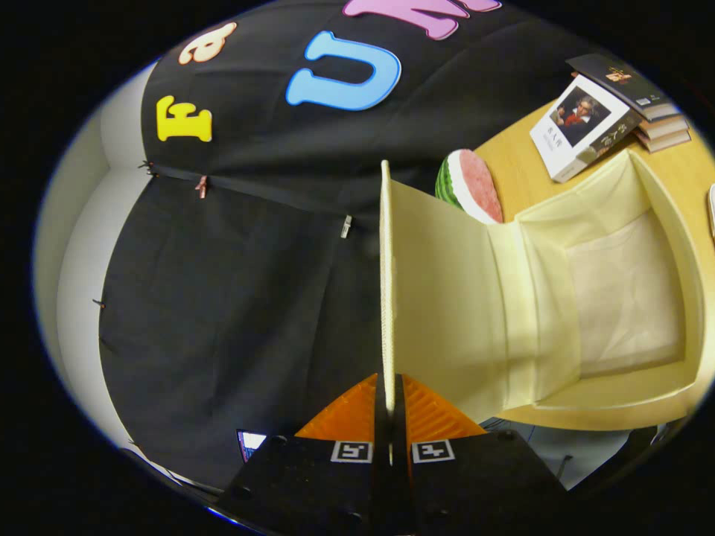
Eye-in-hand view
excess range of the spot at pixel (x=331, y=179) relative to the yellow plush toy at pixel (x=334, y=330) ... Not visible
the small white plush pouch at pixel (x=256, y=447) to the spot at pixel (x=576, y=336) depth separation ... Small white plush pouch not found
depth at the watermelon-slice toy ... 48.0 centimeters
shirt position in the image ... Shirt not found
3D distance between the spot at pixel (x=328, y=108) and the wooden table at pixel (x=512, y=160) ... 57.7 centimeters
